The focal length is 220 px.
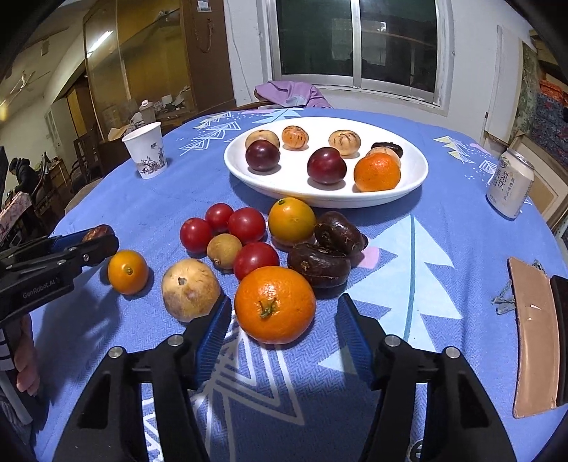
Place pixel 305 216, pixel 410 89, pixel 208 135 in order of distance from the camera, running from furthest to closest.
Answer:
1. pixel 410 89
2. pixel 208 135
3. pixel 305 216

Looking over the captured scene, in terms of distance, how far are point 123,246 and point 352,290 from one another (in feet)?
0.769

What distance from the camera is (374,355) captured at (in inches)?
2.53

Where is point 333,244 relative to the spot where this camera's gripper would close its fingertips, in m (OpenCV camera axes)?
(0.031, -0.035, 0.014)

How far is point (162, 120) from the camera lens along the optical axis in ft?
3.318

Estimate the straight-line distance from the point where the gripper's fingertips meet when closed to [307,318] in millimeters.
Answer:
23

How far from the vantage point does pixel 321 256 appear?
129 millimetres

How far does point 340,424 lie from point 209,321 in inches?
3.55

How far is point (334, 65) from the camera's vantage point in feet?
3.374

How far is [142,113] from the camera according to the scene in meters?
0.920

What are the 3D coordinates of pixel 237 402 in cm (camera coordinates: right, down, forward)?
(-2.8, 9.2, 9.9)

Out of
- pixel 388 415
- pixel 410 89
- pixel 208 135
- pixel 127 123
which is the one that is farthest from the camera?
pixel 127 123

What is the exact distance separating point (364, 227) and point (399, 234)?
0.034m

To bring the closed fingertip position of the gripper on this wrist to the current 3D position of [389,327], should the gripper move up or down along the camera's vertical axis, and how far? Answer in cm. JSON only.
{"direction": "down", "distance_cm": 1.9}

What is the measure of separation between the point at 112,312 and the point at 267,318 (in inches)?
5.81

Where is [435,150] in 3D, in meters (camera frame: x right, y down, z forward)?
(0.288, -0.177, 0.320)

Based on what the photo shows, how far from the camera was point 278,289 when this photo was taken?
107mm

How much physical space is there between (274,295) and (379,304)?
79 millimetres

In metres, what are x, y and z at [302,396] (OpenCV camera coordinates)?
(0.010, 0.086, 0.101)

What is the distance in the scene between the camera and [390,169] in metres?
0.175

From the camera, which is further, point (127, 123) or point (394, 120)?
point (127, 123)

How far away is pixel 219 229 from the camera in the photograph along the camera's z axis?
0.603 feet

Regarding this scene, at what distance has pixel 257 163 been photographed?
0.235 metres

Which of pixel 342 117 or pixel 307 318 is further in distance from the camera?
pixel 342 117

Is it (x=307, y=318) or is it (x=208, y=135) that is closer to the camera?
(x=307, y=318)

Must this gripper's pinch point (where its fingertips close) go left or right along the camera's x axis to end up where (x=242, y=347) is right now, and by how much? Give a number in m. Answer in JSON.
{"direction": "left", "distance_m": 0.028}

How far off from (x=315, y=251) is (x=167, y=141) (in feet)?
1.652
